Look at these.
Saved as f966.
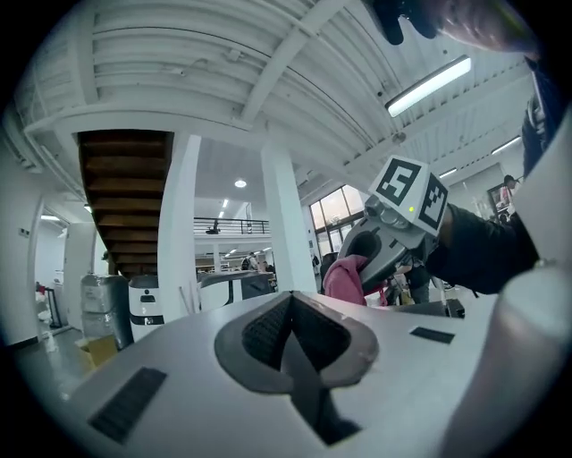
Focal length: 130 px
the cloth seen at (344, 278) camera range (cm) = 15.1
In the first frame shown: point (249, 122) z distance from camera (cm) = 114.8
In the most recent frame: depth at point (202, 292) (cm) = 104.4
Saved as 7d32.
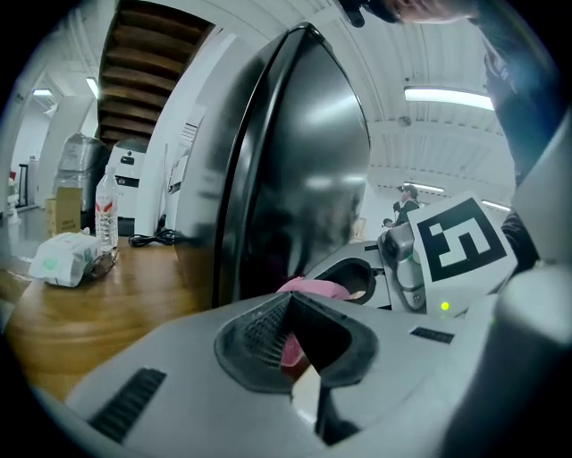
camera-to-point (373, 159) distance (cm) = 325.3
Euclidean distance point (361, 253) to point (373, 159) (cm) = 432.4
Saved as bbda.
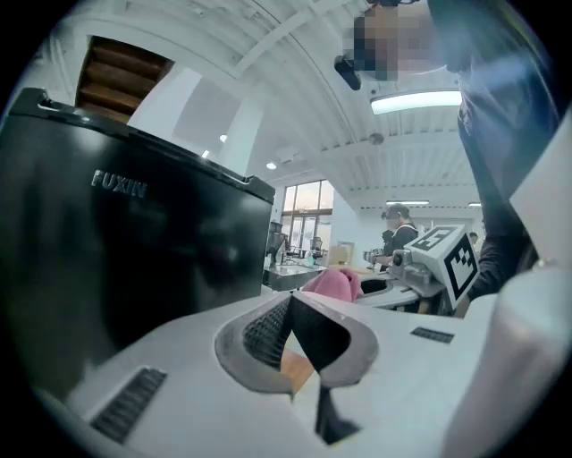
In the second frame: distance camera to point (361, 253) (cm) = 13.9
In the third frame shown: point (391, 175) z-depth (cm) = 263.9
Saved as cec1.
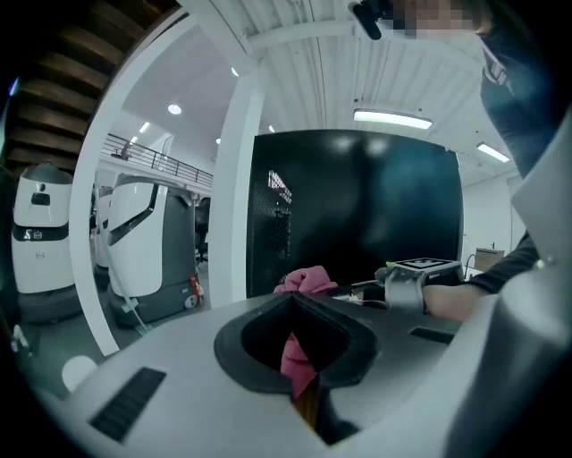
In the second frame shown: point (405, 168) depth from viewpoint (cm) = 294.3
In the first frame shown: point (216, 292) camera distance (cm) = 104.6
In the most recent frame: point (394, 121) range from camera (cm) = 130.2
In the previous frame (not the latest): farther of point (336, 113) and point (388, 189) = point (388, 189)
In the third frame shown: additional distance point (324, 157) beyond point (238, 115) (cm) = 131.2
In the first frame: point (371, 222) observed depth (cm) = 19.5
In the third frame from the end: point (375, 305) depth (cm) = 9.6
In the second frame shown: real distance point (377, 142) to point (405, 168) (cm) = 137.1
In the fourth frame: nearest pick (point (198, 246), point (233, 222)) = point (233, 222)
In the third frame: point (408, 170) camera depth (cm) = 227.7
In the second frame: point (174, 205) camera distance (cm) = 104.5
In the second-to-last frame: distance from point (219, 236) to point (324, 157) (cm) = 278.8
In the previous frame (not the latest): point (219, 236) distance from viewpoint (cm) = 16.9
